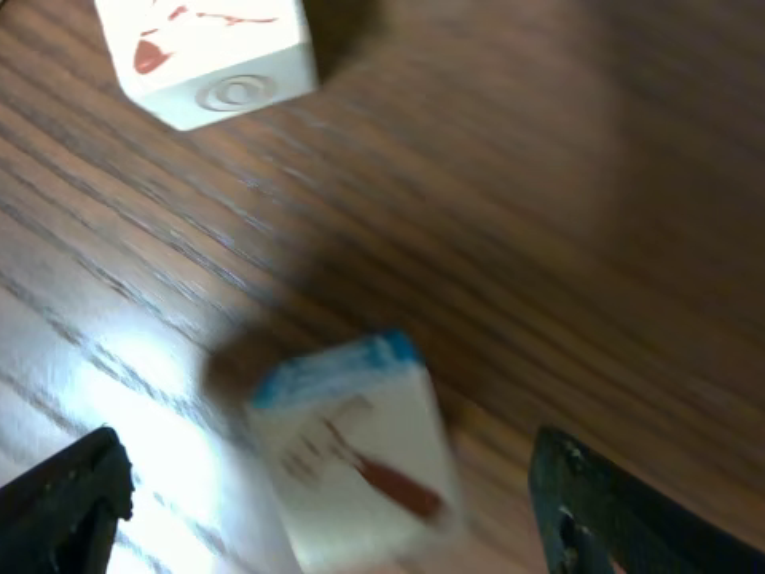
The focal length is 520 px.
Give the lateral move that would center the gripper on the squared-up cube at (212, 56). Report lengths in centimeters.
Left: 1.6 cm

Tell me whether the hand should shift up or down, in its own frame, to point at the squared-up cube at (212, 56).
Up

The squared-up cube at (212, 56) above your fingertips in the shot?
Yes

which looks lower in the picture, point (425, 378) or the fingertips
The fingertips

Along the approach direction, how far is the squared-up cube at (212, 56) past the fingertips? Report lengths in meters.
0.016 m

